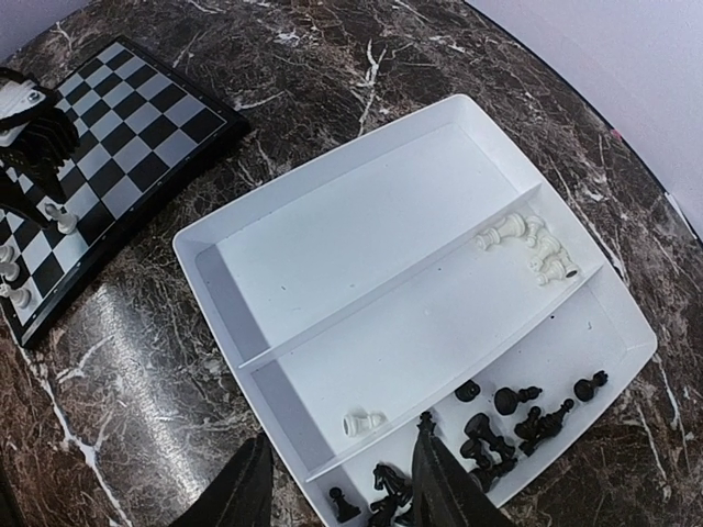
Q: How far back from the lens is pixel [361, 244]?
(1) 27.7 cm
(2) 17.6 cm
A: 1
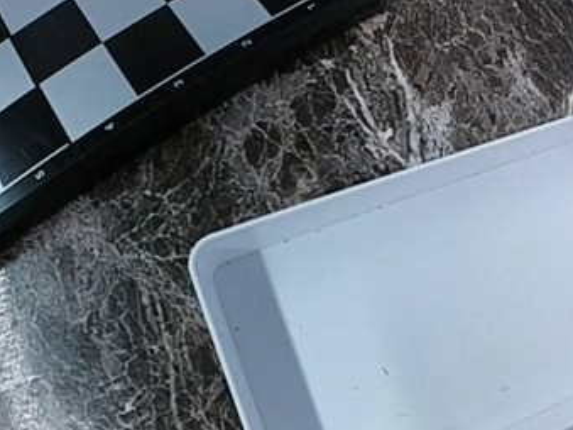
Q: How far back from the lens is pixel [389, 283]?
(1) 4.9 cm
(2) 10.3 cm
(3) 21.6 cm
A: 3
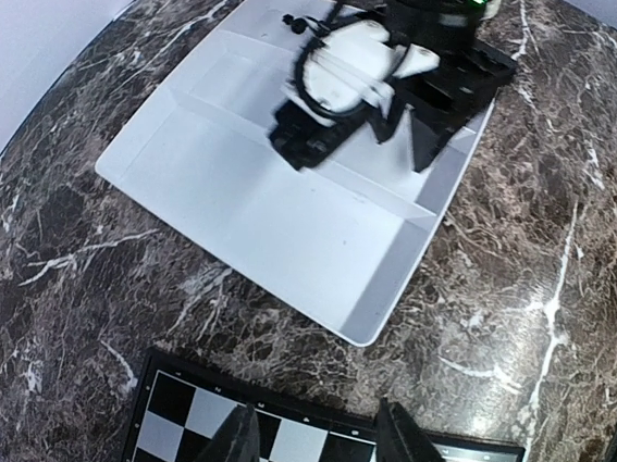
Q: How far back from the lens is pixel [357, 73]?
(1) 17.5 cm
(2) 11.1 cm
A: 1
